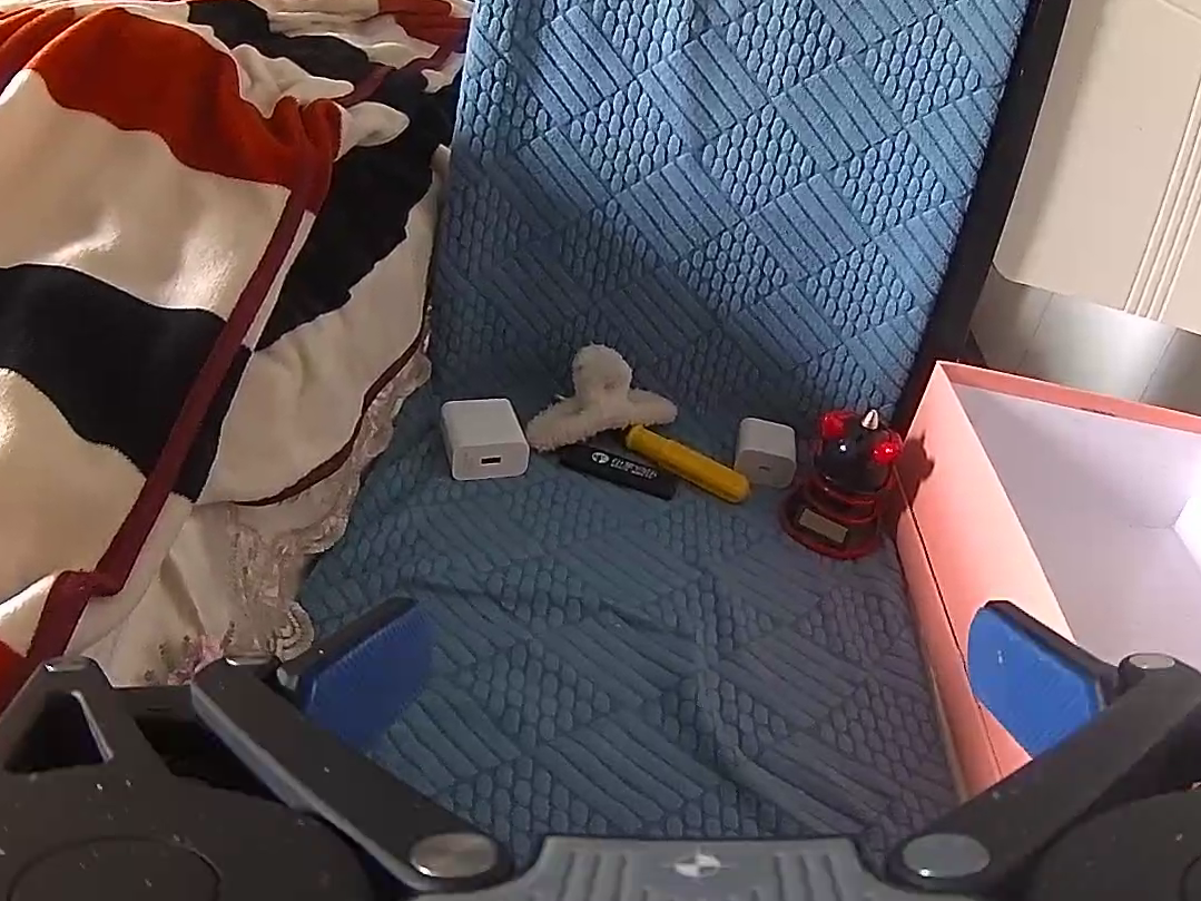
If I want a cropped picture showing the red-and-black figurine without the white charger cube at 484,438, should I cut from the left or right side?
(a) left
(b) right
a
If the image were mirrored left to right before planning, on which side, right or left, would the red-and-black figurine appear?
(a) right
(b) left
b
